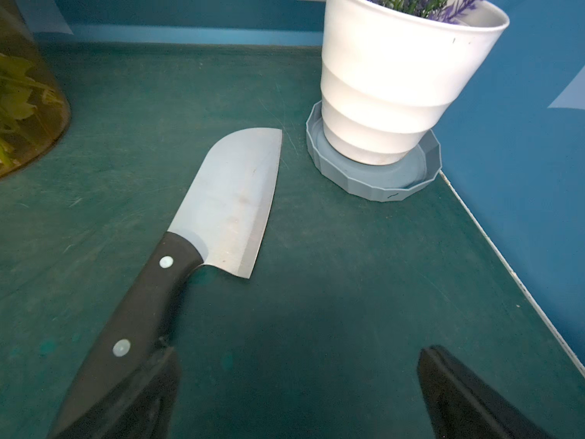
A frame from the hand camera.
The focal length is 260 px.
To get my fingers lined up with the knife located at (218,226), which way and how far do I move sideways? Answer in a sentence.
To line the gripper up with the knife located at (218,226), it needs to move 0.063 m to the left.
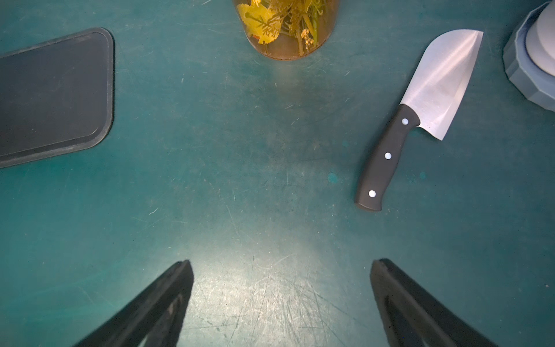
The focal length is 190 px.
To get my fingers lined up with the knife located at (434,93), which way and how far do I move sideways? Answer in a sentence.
To line the gripper up with the knife located at (434,93), it needs to move 0.202 m to the right.
